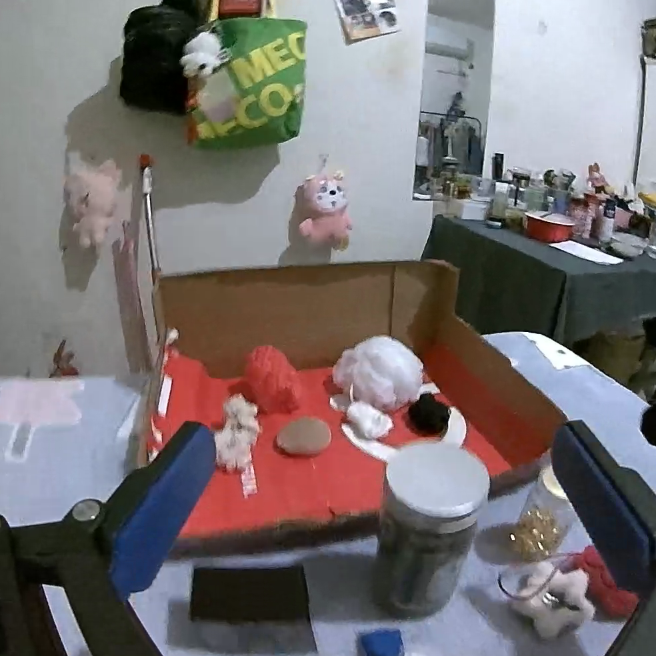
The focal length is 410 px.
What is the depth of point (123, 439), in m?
0.348
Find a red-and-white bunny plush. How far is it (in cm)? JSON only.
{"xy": [327, 225], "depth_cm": 126.6}
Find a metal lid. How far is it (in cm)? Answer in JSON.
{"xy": [439, 481], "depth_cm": 19.9}
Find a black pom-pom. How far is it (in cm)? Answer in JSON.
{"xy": [427, 415], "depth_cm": 40.9}
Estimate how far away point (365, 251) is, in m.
1.449
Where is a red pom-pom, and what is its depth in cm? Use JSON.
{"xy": [272, 379], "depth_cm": 40.9}
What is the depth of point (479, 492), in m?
0.191
